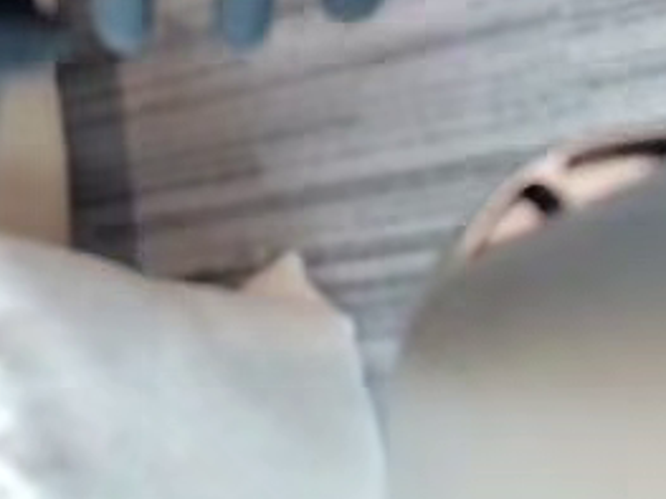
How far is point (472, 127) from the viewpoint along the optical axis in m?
0.581

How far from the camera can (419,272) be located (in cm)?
59.0

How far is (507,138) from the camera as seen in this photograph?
580mm

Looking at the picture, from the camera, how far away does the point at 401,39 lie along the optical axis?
1.914 feet

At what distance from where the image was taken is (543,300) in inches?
4.52

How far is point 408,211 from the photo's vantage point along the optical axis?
0.588 metres

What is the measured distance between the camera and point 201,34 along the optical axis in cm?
59.8

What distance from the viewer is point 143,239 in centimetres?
60.7

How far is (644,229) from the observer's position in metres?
0.111
